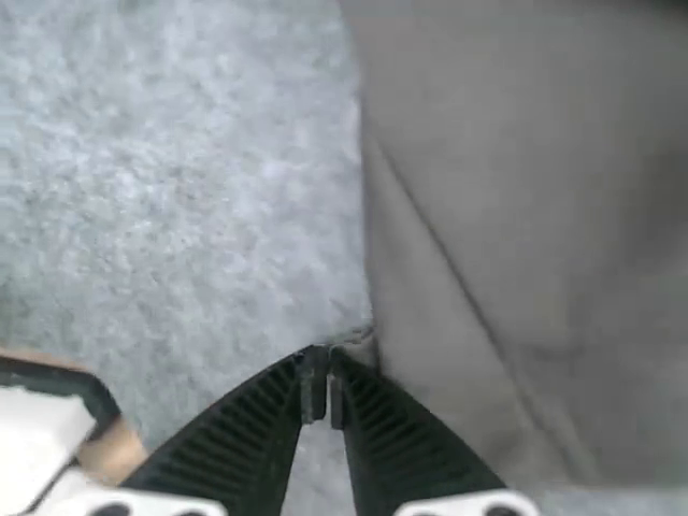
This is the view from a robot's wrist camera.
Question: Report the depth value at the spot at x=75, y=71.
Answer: 4.2 in

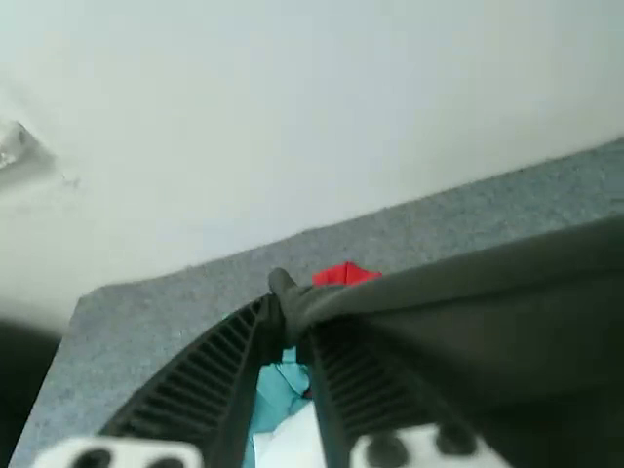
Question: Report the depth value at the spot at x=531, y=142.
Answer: 19.5 in

